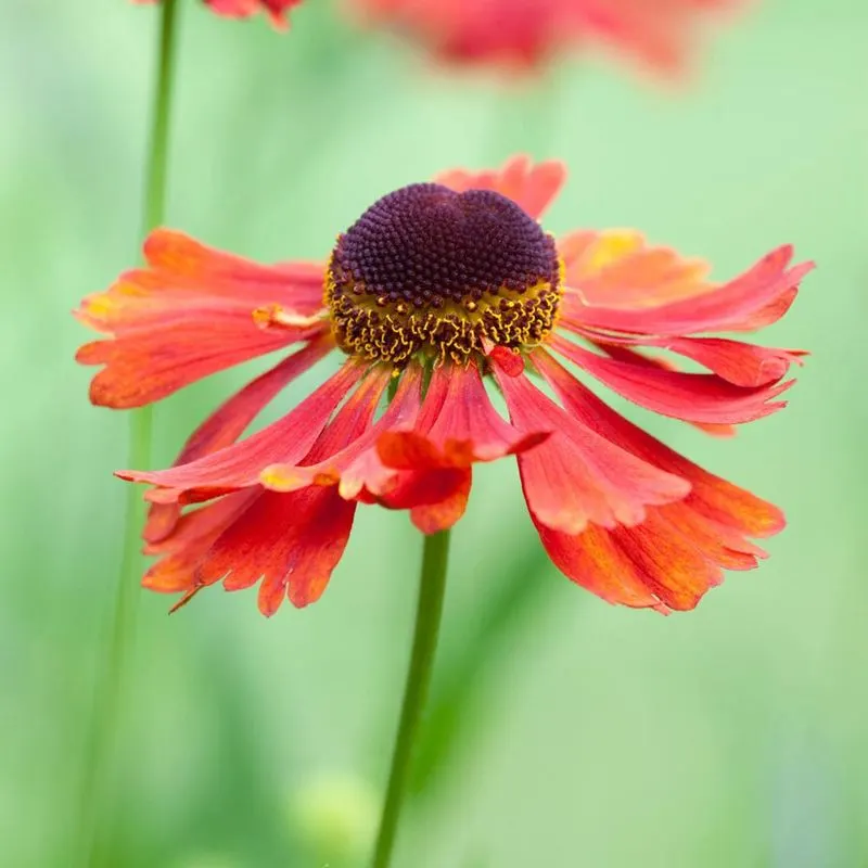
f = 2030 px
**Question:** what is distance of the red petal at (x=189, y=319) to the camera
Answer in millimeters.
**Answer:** Around 185 millimeters

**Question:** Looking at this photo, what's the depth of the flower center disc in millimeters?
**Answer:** Around 174 millimeters

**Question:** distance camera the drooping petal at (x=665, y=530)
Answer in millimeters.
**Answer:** Around 158 millimeters

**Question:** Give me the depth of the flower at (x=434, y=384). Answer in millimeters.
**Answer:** Around 170 millimeters

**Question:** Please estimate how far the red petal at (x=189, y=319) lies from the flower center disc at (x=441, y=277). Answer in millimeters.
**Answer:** Around 25 millimeters

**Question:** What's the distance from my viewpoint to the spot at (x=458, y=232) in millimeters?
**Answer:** Around 174 millimeters

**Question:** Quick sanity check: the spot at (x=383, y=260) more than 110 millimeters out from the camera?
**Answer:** Yes

